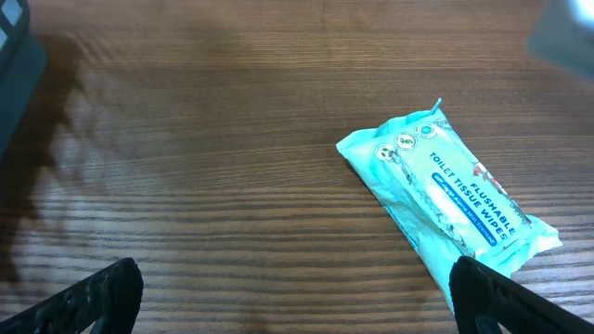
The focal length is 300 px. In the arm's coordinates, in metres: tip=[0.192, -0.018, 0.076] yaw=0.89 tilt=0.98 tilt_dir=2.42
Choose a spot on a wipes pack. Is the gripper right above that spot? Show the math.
Wipes pack: pixel (458, 217)
Going straight down, the gripper lands at: (285, 304)
Error right in the image: about 0.097 m
Error up in the image: about 0.042 m
Image right, in the arm's axes = (cos(yaw), sin(yaw)) = (cos(0.89), sin(0.89)) = (0.629, 0.777)
Image up, in the arm's axes = (-sin(yaw), cos(yaw)) = (-0.777, 0.629)
Move = error right * image right + error up * image up = 0.097 * (0.629, 0.777) + 0.042 * (-0.777, 0.629) = (0.028, 0.102) m
Target = tip + move = (0.192, -0.018) + (0.028, 0.102) = (0.220, 0.084) m
Distance to move = sqrt(0.028^2 + 0.102^2) = 0.106 m
Lined up (within 0.02 m)? 0.106 >= 0.02, so no
